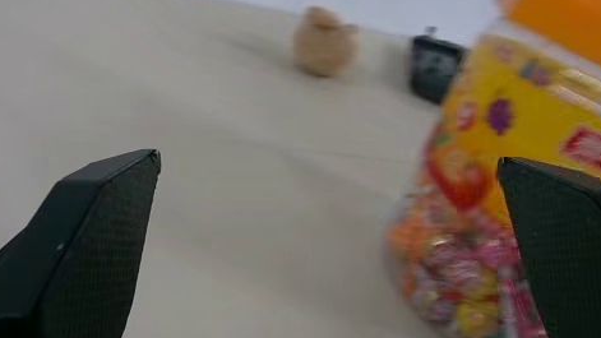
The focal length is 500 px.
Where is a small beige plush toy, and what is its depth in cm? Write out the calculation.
Pixel: (326, 46)
Endpoints: (296, 30), (353, 59)
Apparent size = √((353 - 296)² + (59 - 30)²) = 64 px
Real size ≈ 6.8 cm
Distance from the camera = focal length · real size / apparent size = 500 · 6.8 / 64 = 53.1 cm
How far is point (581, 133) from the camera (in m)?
0.205
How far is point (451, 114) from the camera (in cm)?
26.2
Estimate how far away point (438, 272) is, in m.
0.275
